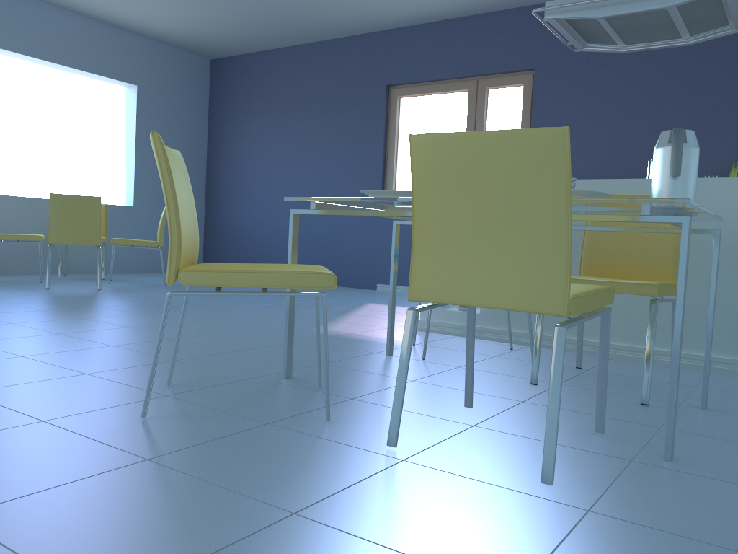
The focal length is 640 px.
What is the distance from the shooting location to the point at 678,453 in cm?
151

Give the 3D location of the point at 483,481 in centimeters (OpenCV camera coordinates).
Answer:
(23, 40, 126)

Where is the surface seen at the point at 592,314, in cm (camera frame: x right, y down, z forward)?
(51, 8, 146)

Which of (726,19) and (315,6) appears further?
(315,6)

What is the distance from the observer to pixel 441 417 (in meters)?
1.72

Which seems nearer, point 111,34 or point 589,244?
point 589,244

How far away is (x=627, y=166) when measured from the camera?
492 centimetres

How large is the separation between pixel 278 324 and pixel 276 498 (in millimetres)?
2282

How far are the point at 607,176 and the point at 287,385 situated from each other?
3844 mm

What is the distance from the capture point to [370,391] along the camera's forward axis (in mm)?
1981

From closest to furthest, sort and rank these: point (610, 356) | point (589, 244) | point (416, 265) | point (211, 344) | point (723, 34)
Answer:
point (416, 265)
point (589, 244)
point (211, 344)
point (610, 356)
point (723, 34)

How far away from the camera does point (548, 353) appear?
289 cm

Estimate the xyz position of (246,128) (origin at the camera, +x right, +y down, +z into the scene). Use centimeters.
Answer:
(-138, -167, 718)

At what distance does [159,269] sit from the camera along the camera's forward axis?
7115mm

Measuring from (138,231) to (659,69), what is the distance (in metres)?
5.19

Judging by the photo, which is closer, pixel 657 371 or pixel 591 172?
pixel 657 371

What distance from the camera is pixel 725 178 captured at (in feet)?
8.60

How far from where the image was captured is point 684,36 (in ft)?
10.4

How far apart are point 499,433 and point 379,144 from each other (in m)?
4.89

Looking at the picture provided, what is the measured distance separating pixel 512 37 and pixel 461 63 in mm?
489

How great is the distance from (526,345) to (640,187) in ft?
2.91

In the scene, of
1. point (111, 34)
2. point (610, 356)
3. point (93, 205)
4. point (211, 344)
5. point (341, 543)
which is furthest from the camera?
point (111, 34)

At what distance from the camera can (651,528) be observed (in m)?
1.08
